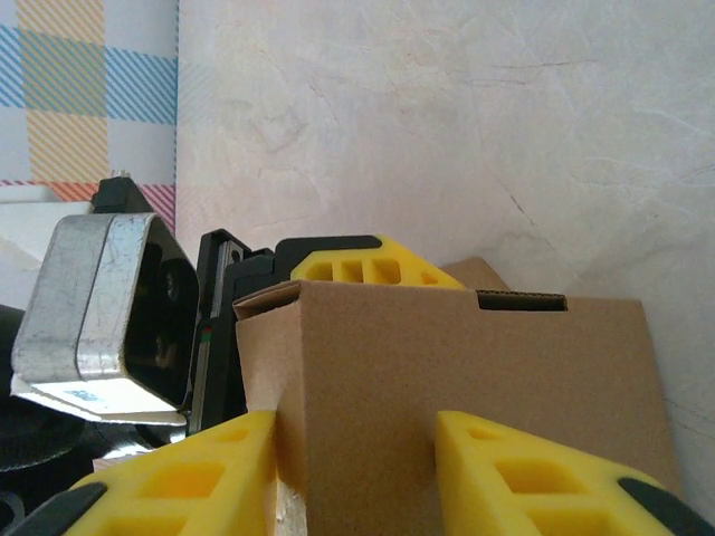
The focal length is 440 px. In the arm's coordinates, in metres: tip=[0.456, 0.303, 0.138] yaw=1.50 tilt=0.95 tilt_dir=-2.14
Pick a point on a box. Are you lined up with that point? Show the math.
Box: pixel (359, 363)
Where the gripper would land if lowered vertically: (359, 435)
Error right in the image ≈ 0.006 m
Error up in the image ≈ 0.017 m
Image right, in the arm's axes = (cos(yaw), sin(yaw)) = (cos(1.50), sin(1.50)) = (0.071, 0.997)
Image up, in the arm's axes = (-sin(yaw), cos(yaw)) = (-0.997, 0.071)
Move = error right × image right + error up × image up = 0.006 × (0.071, 0.997) + 0.017 × (-0.997, 0.071) = (-0.017, 0.007) m
Goal = tip + move = (0.456, 0.303) + (-0.017, 0.007) = (0.439, 0.310) m
Distance to move = √((-0.017)² + 0.007²) = 0.018 m
Lined up (within 0.02 m)? 0.018 < 0.02, so yes
